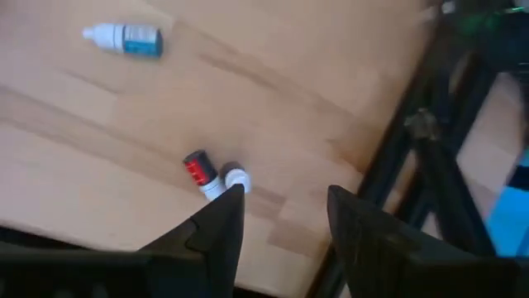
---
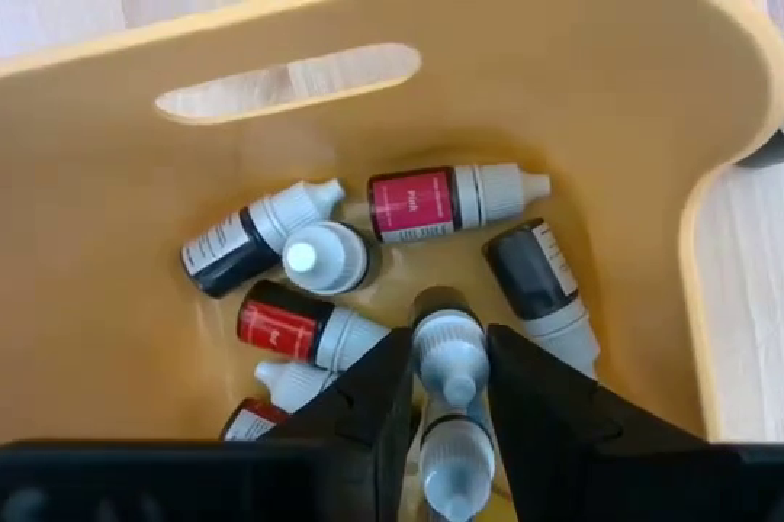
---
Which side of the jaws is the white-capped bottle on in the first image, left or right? Left.
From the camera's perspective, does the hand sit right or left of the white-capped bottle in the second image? Right.
